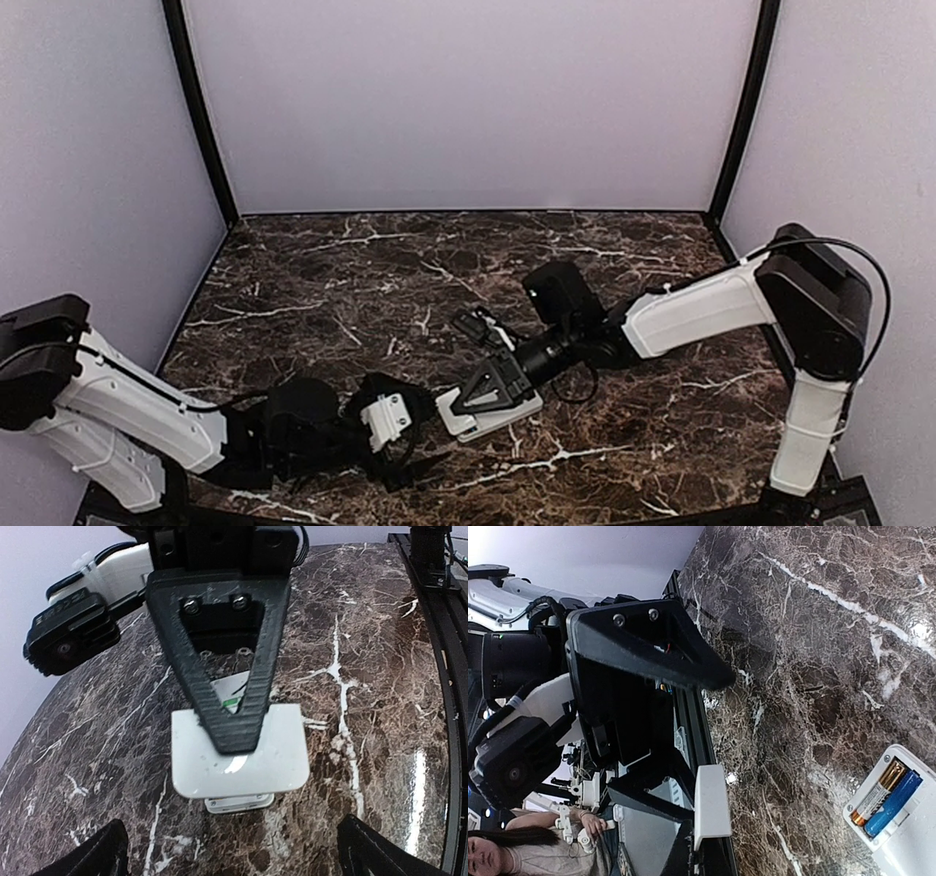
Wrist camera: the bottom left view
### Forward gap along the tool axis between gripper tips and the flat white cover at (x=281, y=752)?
Approximately 0.6 inches.

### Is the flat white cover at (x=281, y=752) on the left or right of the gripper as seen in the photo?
Looks like right.

